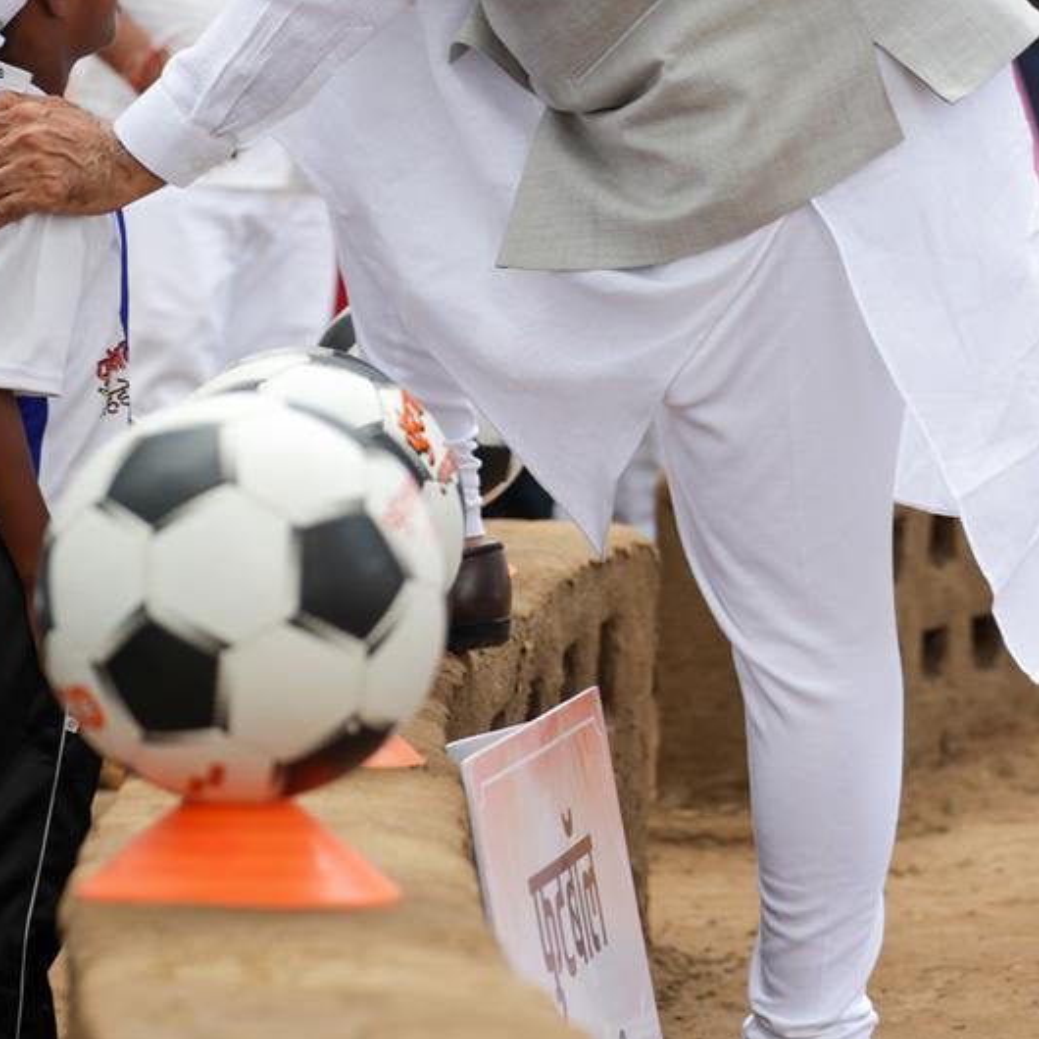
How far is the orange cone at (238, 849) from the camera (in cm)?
239.1
